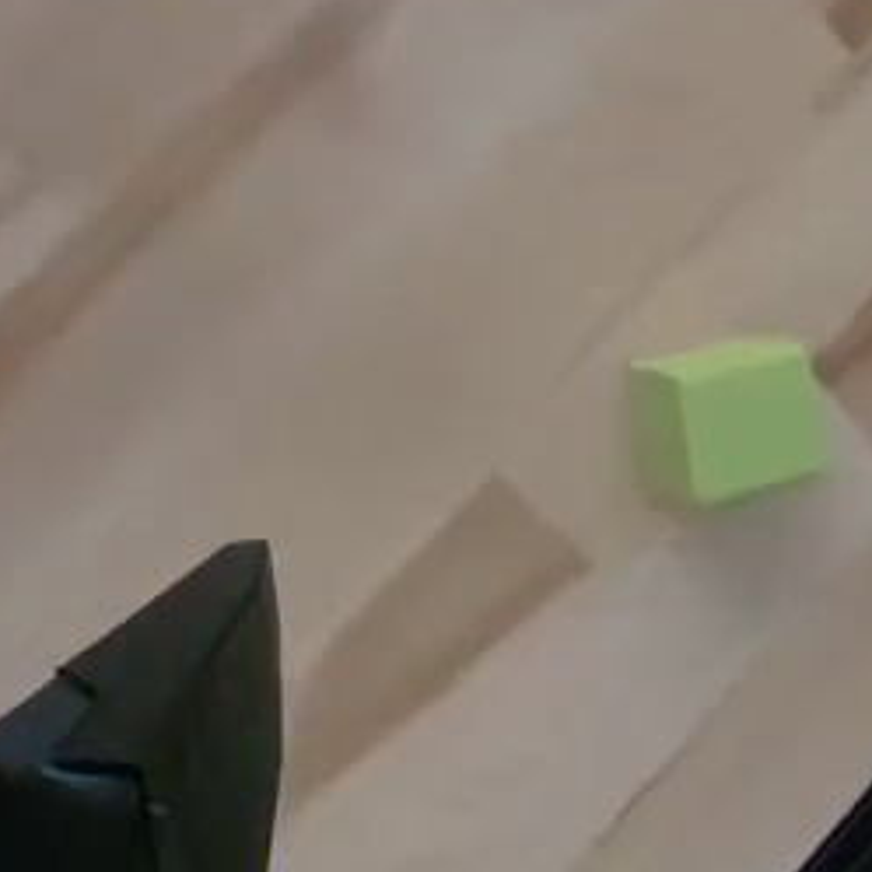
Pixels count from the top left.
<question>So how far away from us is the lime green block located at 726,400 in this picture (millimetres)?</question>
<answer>approx. 234 mm</answer>
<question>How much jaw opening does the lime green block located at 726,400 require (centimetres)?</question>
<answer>approx. 4 cm</answer>
